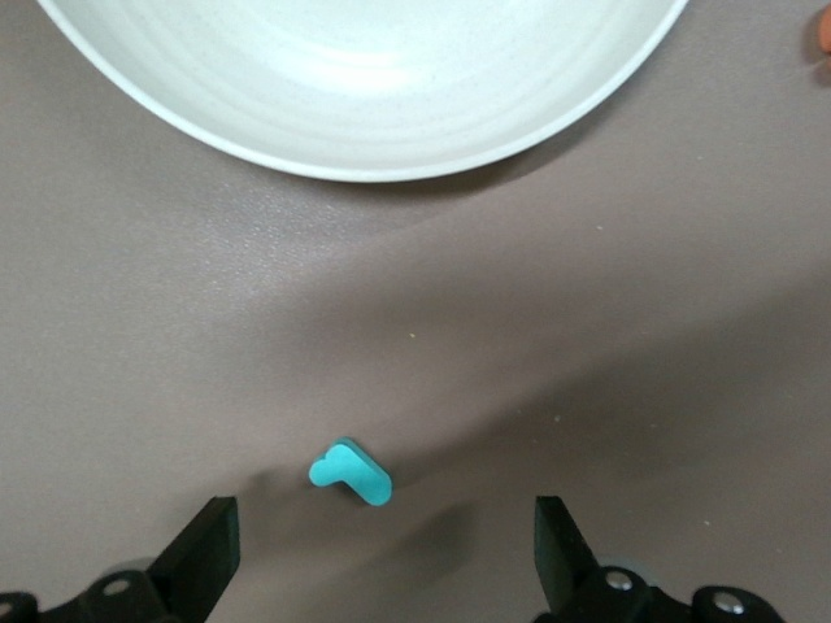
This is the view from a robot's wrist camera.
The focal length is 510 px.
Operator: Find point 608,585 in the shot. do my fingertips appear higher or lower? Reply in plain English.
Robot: The fingertips are higher in the shot.
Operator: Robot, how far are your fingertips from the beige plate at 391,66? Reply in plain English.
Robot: Straight-line range from the fingertips to the beige plate at 391,66: 0.141 meters.
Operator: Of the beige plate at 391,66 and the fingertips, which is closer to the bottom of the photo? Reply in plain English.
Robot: The fingertips are nearer the bottom of the photo than the beige plate at 391,66.
